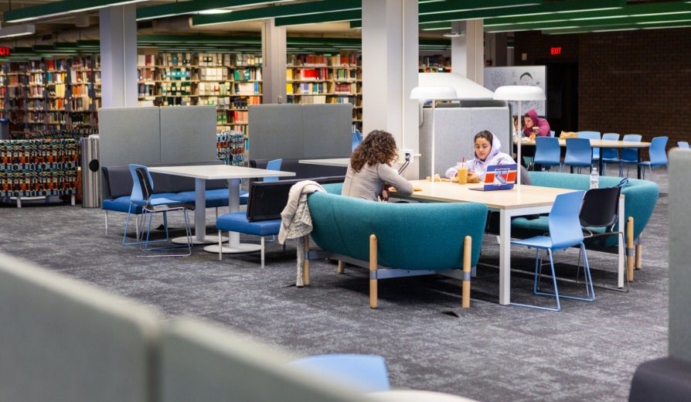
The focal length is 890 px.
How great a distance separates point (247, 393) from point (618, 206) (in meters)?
6.08

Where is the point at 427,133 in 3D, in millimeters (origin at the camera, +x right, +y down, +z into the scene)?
(789, -654, 8648)

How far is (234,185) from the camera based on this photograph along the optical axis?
859 centimetres

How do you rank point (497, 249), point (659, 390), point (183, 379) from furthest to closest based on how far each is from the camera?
point (497, 249) → point (659, 390) → point (183, 379)

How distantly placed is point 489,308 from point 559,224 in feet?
2.46

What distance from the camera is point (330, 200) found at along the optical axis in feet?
21.4

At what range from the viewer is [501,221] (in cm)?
615

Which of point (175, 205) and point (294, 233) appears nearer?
point (294, 233)

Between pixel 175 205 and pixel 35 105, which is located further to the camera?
pixel 35 105

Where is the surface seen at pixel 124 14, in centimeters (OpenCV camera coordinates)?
(-311, -262, 1255)

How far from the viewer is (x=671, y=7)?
1356 cm

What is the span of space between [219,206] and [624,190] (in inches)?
172

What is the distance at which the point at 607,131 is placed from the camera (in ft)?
66.1

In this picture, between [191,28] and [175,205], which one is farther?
[191,28]

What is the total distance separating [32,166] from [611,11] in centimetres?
903

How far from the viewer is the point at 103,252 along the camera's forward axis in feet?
28.1

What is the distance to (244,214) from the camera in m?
7.95

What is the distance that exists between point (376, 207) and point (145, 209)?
11.2 feet

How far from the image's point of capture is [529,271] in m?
7.53

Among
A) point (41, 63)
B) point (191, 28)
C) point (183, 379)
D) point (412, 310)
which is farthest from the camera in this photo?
point (41, 63)

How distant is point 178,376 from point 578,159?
12.5m

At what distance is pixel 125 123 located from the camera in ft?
34.4

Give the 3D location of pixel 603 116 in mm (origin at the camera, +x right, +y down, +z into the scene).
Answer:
(5824, -1912, 20203)
